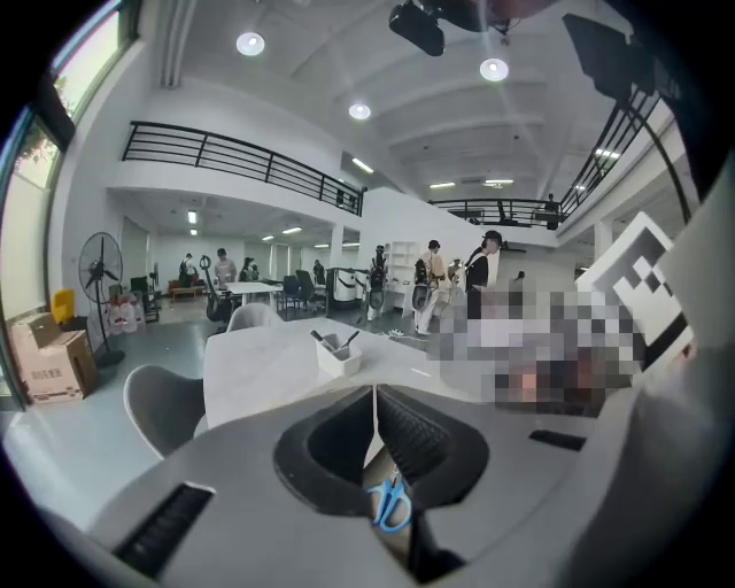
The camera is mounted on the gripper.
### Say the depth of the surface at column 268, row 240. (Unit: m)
about 5.98 m

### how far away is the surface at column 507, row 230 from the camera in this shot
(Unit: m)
about 3.67 m

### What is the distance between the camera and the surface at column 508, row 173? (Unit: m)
about 4.45 m

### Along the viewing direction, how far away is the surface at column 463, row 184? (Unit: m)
about 5.91 m

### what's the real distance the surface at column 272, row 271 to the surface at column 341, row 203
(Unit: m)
about 3.87 m

